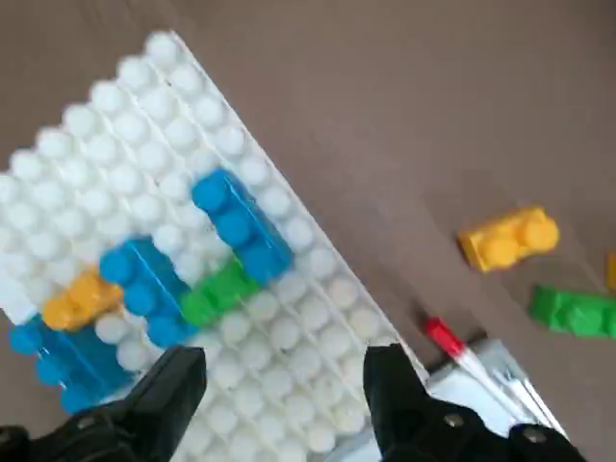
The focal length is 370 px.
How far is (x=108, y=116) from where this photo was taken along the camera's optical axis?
1.049ft

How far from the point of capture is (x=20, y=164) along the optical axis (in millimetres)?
322

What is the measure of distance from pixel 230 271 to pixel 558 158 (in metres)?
0.302

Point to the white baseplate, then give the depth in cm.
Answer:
[289,346], 32.3 cm

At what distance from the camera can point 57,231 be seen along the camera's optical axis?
13.08 inches

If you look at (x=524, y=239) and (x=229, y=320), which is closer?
(x=524, y=239)

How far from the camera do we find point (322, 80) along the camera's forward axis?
336mm

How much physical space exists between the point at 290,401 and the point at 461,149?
0.891ft

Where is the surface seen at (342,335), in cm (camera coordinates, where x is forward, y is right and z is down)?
(31.9, 2.7, 8.6)

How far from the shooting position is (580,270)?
336 millimetres

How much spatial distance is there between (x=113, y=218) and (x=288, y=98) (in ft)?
0.618

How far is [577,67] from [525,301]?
0.211 meters

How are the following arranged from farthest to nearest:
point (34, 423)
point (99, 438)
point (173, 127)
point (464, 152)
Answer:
1. point (34, 423)
2. point (464, 152)
3. point (173, 127)
4. point (99, 438)

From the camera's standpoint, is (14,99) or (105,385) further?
(14,99)

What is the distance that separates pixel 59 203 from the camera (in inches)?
12.88

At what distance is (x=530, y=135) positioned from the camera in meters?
0.328

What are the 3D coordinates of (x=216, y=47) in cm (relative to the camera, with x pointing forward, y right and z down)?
(34.0, -8.7, -17.2)

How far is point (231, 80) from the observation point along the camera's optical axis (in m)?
0.341
